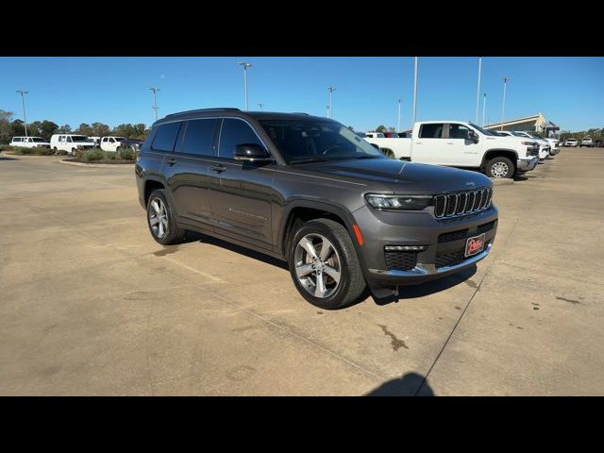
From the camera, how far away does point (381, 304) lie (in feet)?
12.7

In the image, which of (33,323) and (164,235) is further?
(164,235)

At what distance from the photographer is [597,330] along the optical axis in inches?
133

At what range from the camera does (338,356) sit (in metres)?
2.96

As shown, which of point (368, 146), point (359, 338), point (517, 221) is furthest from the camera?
point (517, 221)

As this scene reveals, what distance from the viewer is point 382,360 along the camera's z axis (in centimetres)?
290

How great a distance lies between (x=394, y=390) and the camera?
257 centimetres

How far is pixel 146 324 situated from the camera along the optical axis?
3.46 metres

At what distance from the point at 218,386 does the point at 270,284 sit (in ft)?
5.92

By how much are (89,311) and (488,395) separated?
131 inches

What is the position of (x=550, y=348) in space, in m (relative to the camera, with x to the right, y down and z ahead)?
(1.88, 0.93, 3.09)

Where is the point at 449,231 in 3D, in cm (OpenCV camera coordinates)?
(121, 4, 334)

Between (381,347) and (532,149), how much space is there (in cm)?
1336

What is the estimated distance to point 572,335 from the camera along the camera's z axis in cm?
330

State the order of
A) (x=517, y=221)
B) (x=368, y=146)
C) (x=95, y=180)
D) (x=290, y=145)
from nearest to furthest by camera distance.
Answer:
(x=290, y=145) → (x=368, y=146) → (x=517, y=221) → (x=95, y=180)

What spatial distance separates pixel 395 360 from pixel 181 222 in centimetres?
357

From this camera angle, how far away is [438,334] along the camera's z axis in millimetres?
3301

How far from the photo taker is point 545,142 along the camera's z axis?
2427 cm

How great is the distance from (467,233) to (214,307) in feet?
7.79

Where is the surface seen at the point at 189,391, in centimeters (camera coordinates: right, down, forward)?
(-71, 103, 256)

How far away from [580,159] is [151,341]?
34.7 m

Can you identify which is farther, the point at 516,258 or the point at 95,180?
the point at 95,180

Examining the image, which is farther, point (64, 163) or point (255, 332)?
point (64, 163)
